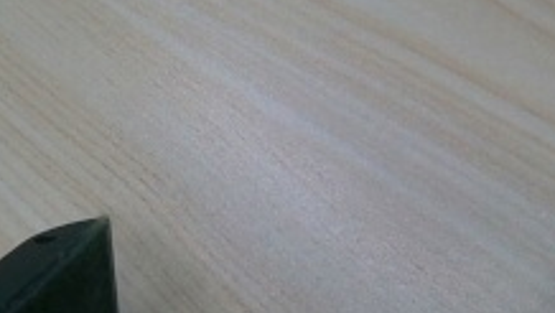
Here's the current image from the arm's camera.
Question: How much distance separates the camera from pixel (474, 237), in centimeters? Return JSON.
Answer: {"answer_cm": 10.4}

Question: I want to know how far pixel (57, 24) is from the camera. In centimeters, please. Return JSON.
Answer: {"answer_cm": 14.2}

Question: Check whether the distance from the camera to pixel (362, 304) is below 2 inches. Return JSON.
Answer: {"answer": false}

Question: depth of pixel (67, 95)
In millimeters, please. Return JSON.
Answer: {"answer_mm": 129}

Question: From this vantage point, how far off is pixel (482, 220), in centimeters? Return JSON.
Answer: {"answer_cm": 10.6}

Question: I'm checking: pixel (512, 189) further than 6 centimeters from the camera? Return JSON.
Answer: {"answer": true}

